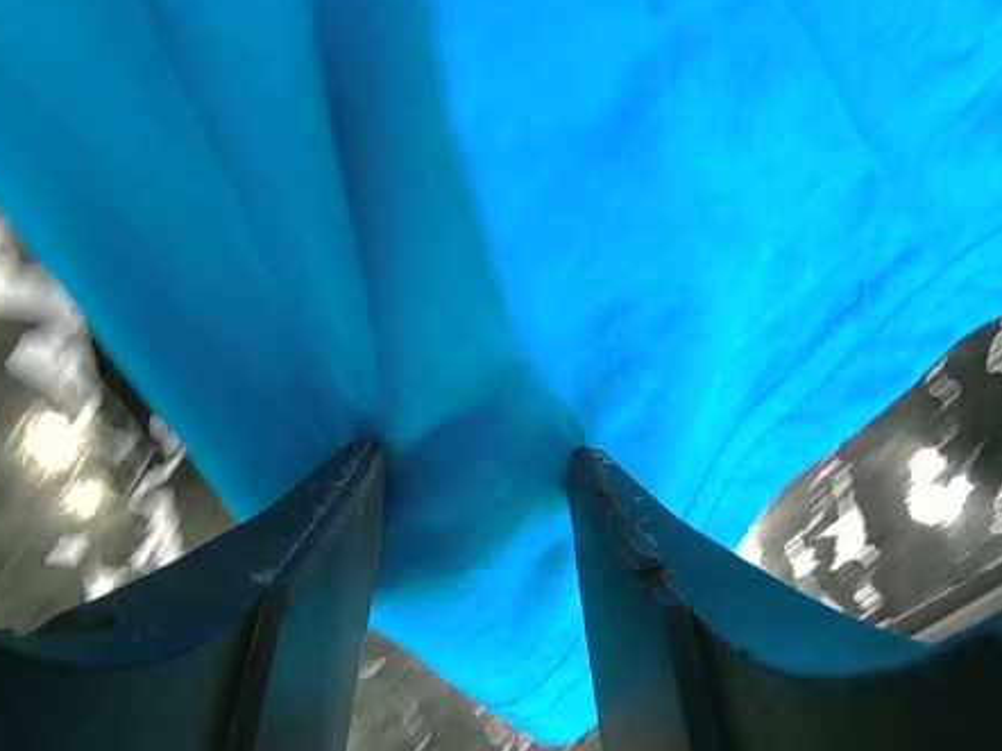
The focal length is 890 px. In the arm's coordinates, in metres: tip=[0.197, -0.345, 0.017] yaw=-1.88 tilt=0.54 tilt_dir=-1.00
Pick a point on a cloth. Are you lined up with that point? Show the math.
Cloth: pixel (493, 137)
Where the gripper would land: (460, 463)
Gap right in the picture ~ 0.006 m
Gap up in the picture ~ 0.054 m
Picture right, in the arm's axes = (cos(yaw), sin(yaw)) = (cos(-1.88), sin(-1.88)) = (-0.304, -0.953)
Picture up, in the arm's axes = (-sin(yaw), cos(yaw)) = (0.953, -0.304)
Move = gap right * picture right + gap up * picture up = 0.006 * (-0.304, -0.953) + 0.054 * (0.953, -0.304) = (0.050, -0.022) m
Target = tip + move = (0.197, -0.345) + (0.050, -0.022) = (0.247, -0.367) m
Distance to move = sqrt(0.050**2 + (-0.022)**2) = 0.055 m
Lined up (within 0.02 m)? 0.055 >= 0.02, so no
